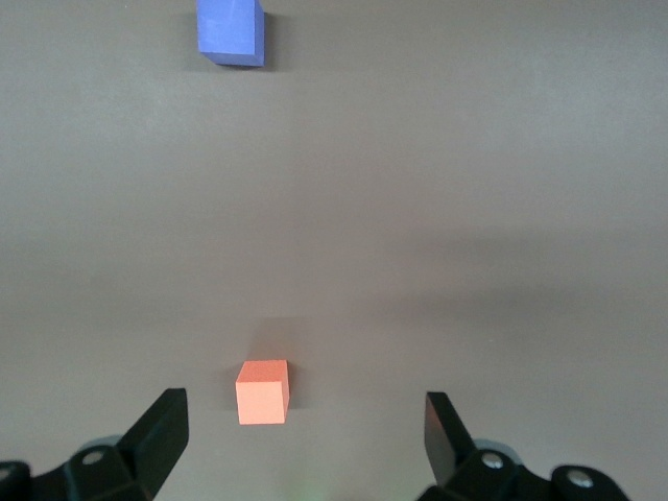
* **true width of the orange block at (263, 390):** 7 cm.
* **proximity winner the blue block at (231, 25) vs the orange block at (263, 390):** The blue block.
